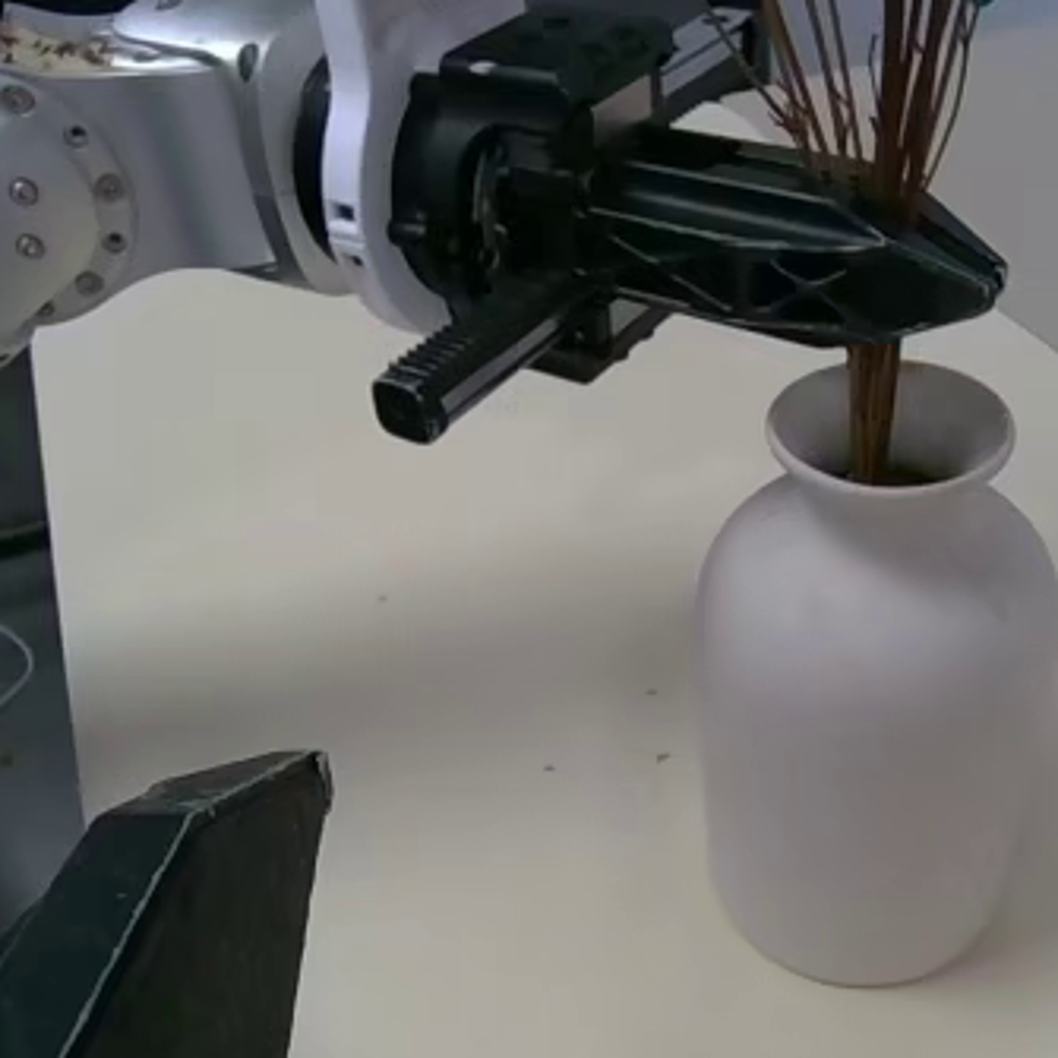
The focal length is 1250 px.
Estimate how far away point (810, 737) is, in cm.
25.5
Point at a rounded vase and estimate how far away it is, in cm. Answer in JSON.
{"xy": [882, 718], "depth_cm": 24.7}
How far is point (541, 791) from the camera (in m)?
0.361
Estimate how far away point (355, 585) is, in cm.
43.3
